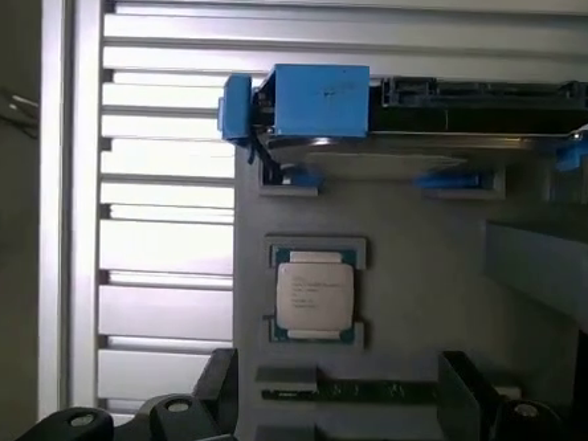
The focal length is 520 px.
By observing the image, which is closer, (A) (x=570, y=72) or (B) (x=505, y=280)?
(B) (x=505, y=280)

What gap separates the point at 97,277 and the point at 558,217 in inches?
10.59

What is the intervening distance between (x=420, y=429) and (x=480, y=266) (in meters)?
0.10

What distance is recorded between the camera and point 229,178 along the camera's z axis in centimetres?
30.5

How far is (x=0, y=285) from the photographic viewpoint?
1153 millimetres

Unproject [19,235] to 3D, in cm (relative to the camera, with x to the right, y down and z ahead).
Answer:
(-60.6, 3.2, 114.3)

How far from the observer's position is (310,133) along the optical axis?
142mm

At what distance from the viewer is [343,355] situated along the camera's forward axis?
302 mm

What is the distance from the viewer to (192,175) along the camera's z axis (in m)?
0.31

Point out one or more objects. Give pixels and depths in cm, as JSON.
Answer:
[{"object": "cpu", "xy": [317, 298], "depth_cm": 28.8}, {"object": "blue-bracketed hard drive", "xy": [480, 117], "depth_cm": 14.8}]

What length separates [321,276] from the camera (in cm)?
28.7

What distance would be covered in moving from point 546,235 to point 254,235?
0.15m

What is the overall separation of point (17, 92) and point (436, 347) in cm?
109.9

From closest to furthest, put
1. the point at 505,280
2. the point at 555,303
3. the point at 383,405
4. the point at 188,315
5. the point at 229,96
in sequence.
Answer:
the point at 229,96, the point at 555,303, the point at 505,280, the point at 383,405, the point at 188,315

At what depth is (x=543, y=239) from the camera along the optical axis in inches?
8.57

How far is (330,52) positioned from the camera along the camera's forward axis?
30.0 cm

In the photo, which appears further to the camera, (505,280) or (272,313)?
(272,313)

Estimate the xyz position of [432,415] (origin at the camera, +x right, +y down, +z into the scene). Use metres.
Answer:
(0.079, 0.111, 0.296)
